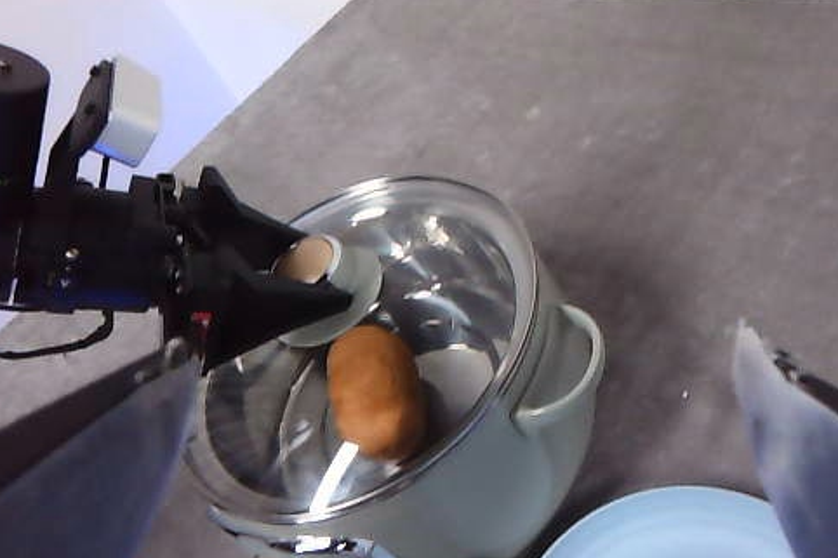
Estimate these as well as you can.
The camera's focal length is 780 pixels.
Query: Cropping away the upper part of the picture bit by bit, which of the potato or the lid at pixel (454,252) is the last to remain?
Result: the potato
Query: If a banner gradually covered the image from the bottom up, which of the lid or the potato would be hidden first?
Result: the potato
